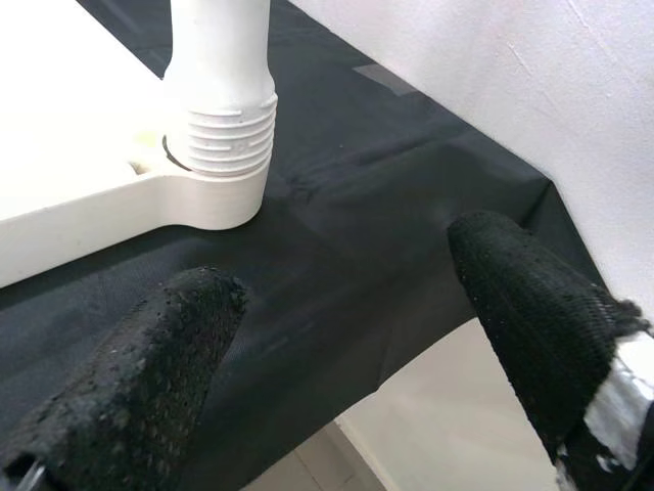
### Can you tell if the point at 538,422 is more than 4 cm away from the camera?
yes

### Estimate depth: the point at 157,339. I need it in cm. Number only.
6.7

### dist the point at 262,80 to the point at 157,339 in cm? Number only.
15.3

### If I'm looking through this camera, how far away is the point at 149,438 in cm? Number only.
6.2

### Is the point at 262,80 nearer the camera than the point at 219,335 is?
no

